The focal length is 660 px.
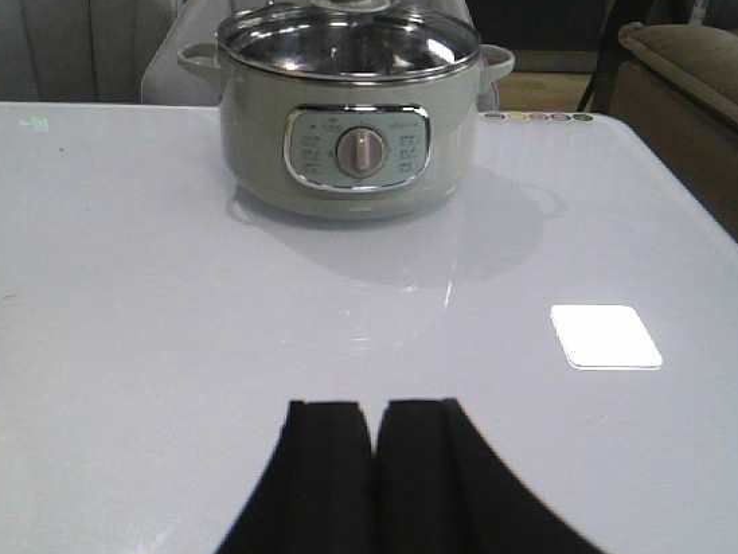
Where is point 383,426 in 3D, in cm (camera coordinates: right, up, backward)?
(0.2, -2.5, -11.2)

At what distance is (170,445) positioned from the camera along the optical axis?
0.393 m

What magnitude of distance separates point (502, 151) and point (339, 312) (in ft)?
1.156

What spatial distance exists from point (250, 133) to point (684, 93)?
1127 millimetres

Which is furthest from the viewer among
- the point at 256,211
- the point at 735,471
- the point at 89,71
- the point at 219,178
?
the point at 89,71

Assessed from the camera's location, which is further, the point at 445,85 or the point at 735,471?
the point at 445,85

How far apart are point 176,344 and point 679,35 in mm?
1399

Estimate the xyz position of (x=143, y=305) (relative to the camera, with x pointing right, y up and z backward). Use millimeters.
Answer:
(-170, -22, -501)

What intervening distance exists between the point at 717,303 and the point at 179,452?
42.0 cm

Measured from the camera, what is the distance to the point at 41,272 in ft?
1.742

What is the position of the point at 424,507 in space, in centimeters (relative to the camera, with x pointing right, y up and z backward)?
(0.8, -3.2, -9.2)

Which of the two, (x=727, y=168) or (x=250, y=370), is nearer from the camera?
(x=250, y=370)

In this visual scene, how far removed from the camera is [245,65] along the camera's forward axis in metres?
0.538

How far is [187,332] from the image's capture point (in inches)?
18.75

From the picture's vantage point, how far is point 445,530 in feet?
0.289

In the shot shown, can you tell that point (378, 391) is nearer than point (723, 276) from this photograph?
Yes

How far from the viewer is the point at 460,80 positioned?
560 millimetres

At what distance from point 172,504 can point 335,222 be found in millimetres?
314

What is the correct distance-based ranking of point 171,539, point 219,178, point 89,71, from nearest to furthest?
point 171,539 → point 219,178 → point 89,71

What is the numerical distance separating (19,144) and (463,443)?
75.0 centimetres

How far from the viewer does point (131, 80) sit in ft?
4.557

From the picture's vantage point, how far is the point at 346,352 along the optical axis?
1.515ft

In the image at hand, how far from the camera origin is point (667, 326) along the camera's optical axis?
0.503 m
